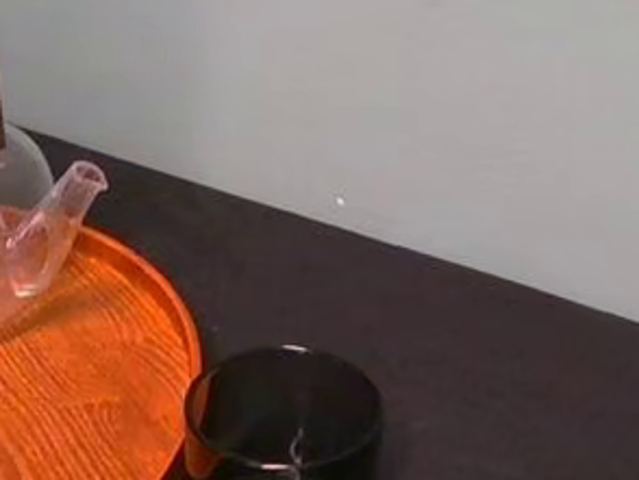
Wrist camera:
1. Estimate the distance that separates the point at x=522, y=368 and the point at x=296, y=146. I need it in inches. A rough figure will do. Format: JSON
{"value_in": 8}
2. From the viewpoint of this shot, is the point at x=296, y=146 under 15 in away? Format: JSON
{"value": false}
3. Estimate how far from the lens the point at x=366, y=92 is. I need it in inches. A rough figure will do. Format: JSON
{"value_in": 20}
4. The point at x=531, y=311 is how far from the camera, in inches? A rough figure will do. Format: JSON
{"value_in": 18}
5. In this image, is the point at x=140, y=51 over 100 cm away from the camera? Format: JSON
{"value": false}
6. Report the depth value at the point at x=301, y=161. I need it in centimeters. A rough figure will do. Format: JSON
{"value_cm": 54}
